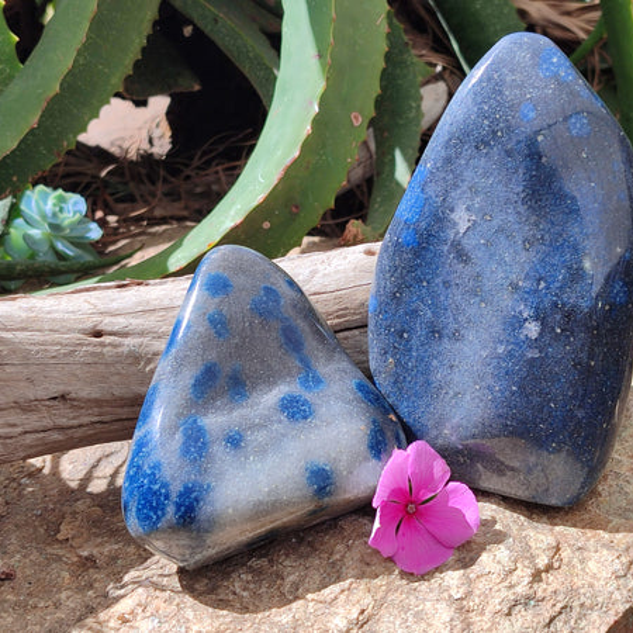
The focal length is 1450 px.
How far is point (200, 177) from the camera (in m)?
0.867
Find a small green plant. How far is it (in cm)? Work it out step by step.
Location: (51, 227)
Edges: (9, 225), (101, 229)
Size in pixels = √((101 - 9)² + (229 - 225)²) = 92 px
Physical size ≈ 4.5 cm
Depth = focal length · physical size / size in pixels = 1450 · 4.5 / 92 = 70.9 cm
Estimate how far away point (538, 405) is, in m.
0.468
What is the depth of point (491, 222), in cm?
46.8
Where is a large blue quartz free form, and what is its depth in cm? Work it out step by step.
Location: (516, 279)
Edges: (504, 494), (529, 34)
Size in pixels = √((529 - 504)² + (494 - 34)²) = 461 px
Physical size ≈ 14.9 cm
Depth = focal length · physical size / size in pixels = 1450 · 14.9 / 461 = 46.9 cm
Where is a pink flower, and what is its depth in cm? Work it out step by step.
Location: (421, 509)
Edges: (418, 440), (424, 573)
Size in pixels = √((424 - 418)² + (573 - 440)²) = 133 px
Physical size ≈ 4.2 cm
Depth = focal length · physical size / size in pixels = 1450 · 4.2 / 133 = 45.8 cm
